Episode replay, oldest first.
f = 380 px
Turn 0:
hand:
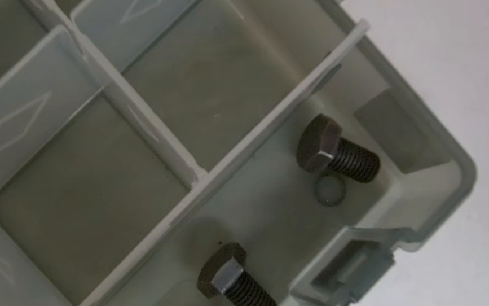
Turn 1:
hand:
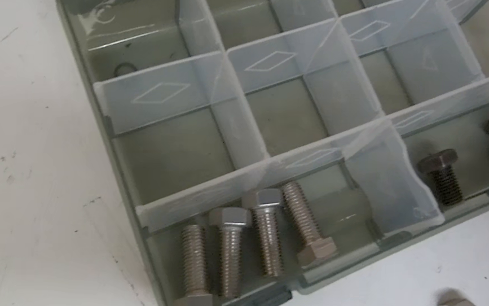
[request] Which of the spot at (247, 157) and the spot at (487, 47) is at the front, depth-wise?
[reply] spot at (247, 157)
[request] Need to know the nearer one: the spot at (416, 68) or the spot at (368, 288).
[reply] spot at (368, 288)
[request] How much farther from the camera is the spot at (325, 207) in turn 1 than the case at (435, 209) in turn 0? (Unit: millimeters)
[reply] 116
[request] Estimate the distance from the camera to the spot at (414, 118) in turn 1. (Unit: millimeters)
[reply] 249
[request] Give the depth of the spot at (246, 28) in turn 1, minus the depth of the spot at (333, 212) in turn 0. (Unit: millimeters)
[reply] 116
